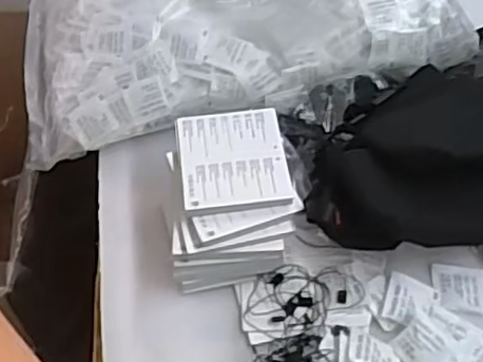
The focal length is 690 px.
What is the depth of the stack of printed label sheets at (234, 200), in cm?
60.1
